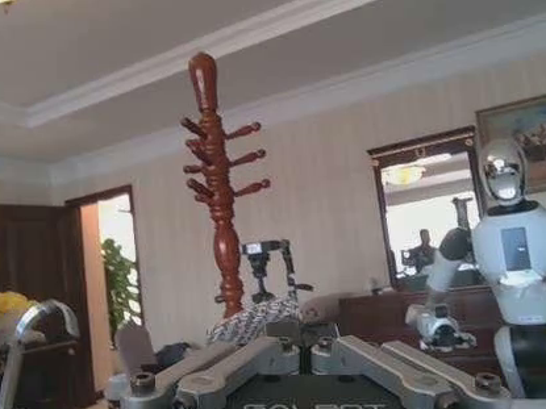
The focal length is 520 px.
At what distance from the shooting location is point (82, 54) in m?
3.28

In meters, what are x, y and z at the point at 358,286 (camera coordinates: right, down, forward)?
(0.626, 0.599, 3.777)

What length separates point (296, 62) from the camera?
3.52 metres

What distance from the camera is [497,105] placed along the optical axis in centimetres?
339.3

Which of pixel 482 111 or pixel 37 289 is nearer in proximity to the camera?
pixel 482 111

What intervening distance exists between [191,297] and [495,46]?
306.3cm

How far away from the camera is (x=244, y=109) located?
4.34 meters

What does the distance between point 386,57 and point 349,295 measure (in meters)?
1.73

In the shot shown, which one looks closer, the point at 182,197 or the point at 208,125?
the point at 208,125

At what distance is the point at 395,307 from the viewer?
322.3 centimetres

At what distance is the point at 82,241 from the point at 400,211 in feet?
10.94

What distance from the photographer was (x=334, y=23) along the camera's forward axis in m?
3.04

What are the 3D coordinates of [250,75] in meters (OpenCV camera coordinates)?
(-0.158, -0.910, 3.662)

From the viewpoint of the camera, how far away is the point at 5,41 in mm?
2991

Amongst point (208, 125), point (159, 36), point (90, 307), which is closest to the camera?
point (208, 125)

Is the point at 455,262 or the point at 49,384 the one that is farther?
the point at 49,384

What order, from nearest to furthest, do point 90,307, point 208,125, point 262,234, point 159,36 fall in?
point 208,125, point 159,36, point 262,234, point 90,307

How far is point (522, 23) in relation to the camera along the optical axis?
10.896ft

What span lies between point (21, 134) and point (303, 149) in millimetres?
2353

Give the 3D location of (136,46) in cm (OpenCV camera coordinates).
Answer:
(-86.6, -99.9, 327.1)

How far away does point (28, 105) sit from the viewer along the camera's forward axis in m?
3.98

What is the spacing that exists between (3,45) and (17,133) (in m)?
1.36

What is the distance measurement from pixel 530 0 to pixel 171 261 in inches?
132.52
